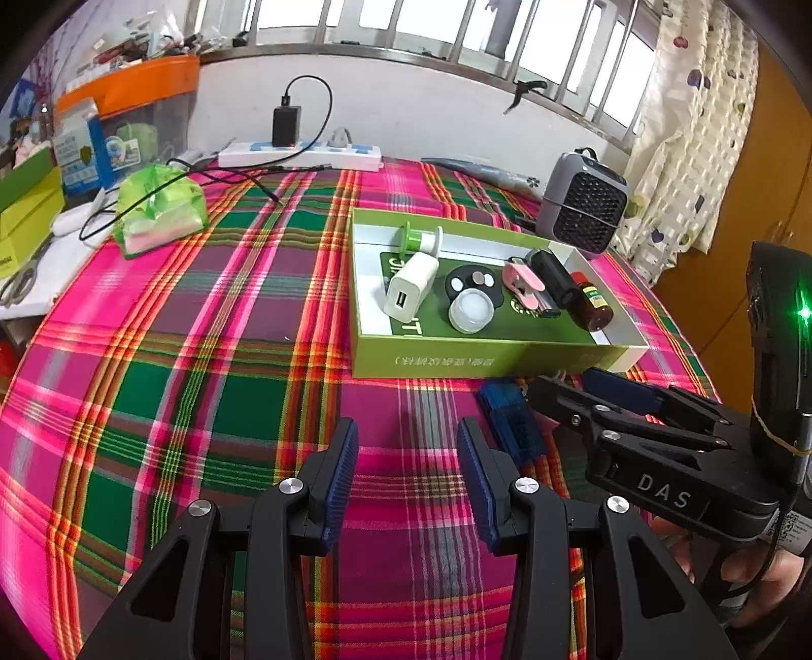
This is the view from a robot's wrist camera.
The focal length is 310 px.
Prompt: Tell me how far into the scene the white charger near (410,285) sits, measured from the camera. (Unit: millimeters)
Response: 184mm

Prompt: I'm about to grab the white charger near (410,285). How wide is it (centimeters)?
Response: 2.3cm

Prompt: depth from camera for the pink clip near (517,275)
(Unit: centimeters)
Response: 25.2cm

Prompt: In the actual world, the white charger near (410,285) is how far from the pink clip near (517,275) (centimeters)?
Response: 11.8cm

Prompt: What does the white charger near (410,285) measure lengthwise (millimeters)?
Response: 49mm

